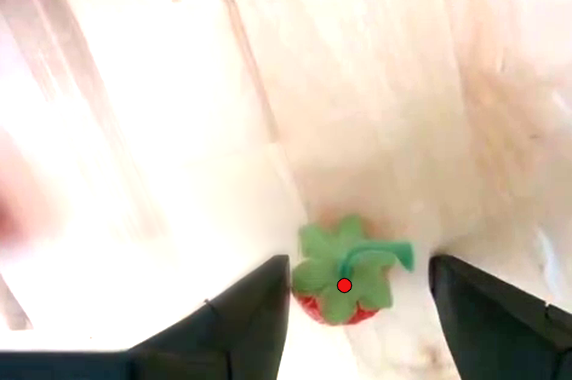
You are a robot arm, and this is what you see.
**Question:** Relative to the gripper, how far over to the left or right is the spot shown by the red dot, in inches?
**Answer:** 0.2 inches to the left

